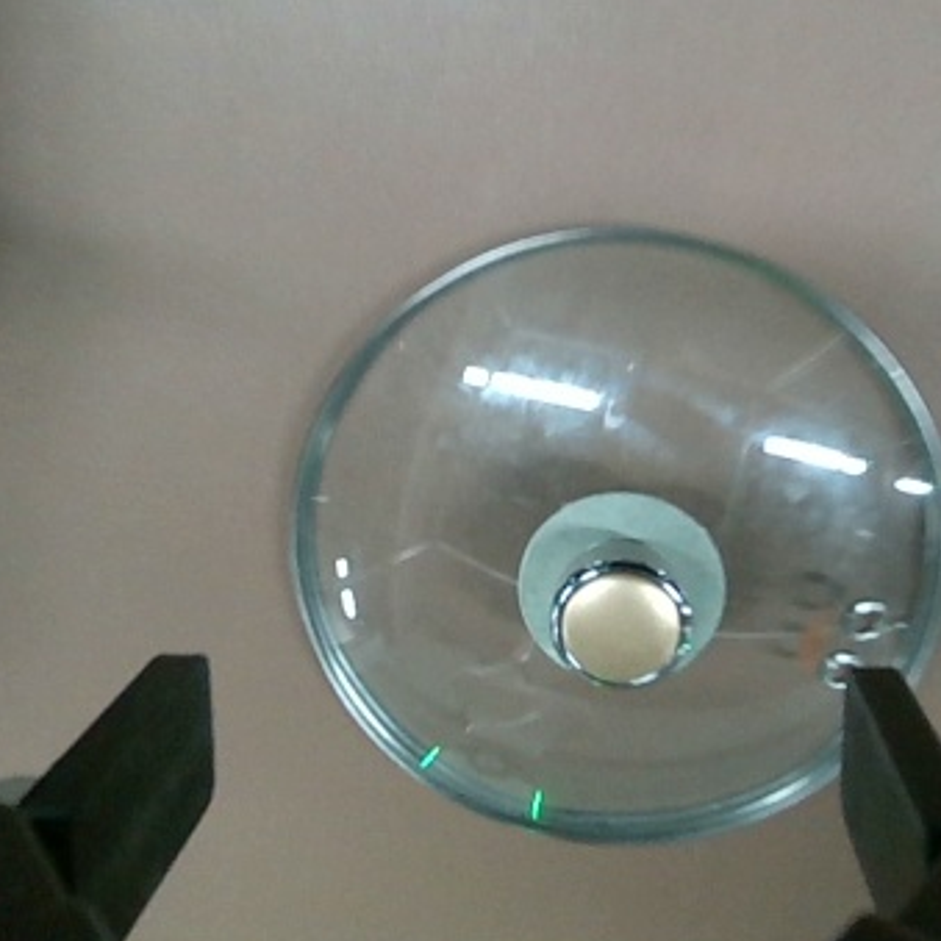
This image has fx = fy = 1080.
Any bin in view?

No.

